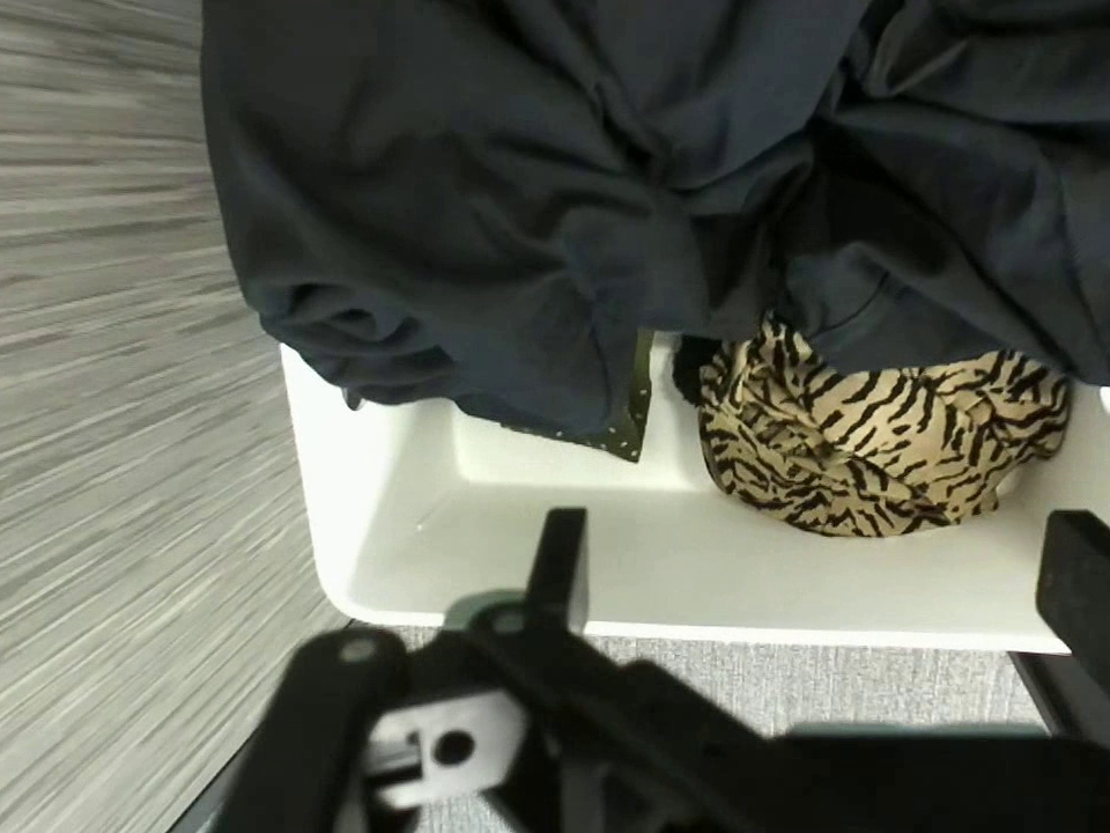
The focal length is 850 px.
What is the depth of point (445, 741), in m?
0.113
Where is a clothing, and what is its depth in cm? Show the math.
Position in the image: (867, 455)
Endpoints: (699, 415), (1033, 459)
Span in the image = √((1033 − 699)² + (459 − 415)²) = 337 px
True span ≈ 17.7 cm
Distance = focal length × true span ÷ span in the image = 850 × 17.7 ÷ 337 = 44.6 cm
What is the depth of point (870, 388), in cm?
41.4
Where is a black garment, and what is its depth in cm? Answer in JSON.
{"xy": [970, 177], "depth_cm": 31.6}
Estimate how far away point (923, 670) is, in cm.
131.5
